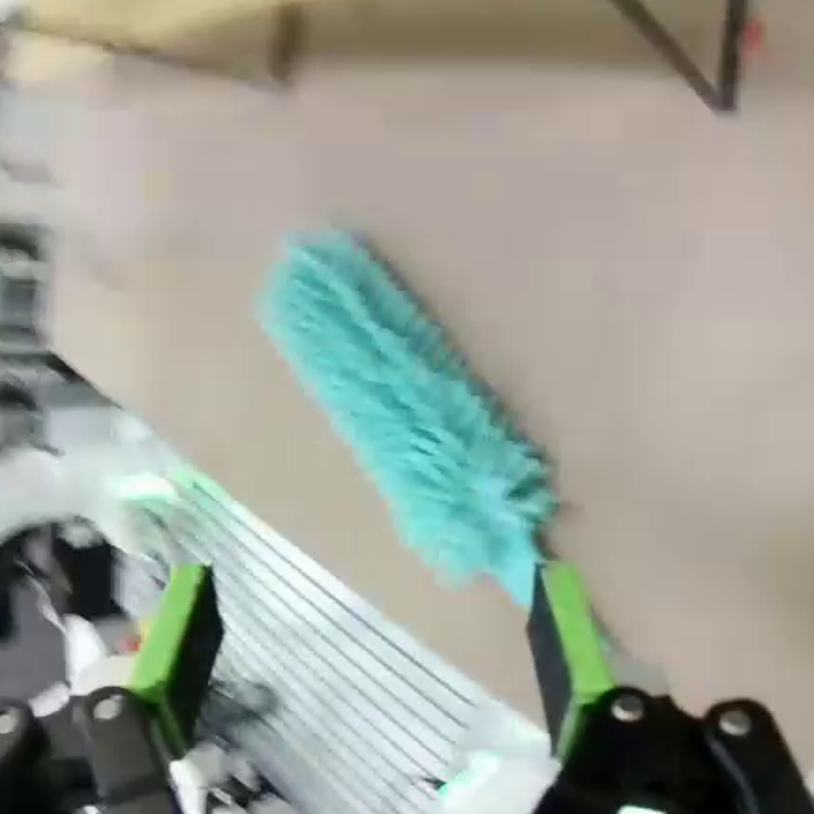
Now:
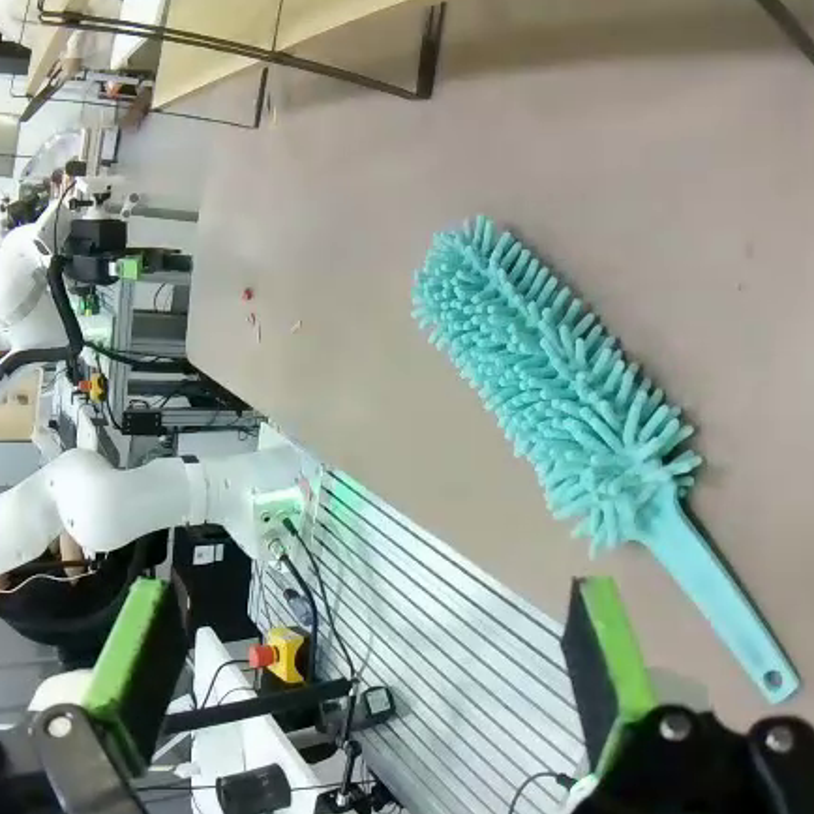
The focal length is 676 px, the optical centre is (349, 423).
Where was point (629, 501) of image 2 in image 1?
[481, 537]
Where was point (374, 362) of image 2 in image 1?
[228, 369]
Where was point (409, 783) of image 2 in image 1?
[291, 779]
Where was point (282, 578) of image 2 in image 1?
[152, 569]
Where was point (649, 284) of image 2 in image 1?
[506, 312]
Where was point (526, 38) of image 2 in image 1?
[391, 36]
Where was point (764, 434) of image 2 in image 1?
[621, 478]
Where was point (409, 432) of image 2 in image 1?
[264, 444]
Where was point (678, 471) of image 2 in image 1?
[531, 509]
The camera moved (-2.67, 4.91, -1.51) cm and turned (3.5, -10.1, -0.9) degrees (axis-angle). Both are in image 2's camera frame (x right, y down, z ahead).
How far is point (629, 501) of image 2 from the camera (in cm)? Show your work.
Same point in image 1: (481, 537)
Lens distortion: too large to triangulate
Depth by eye ~ 39.7 cm
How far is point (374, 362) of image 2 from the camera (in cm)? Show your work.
Same point in image 1: (228, 369)
Lens distortion: small
Corrected for the turn = (228, 369) rotated by (-3.5, 10.1, 0.9) degrees = (349, 410)
Disparity in y = 410 - 362 = 48 px
Pixels from centre = 410 - 423 = -13 px
Depth = (focal length * move down - pixels from centre * move ahead) / disparity = (676 * 4.91 - (-13) * (-1.51)) / 48 = (3319.16 - 19.63) / 48 = 3299.53 / 48 = 68.7 cm
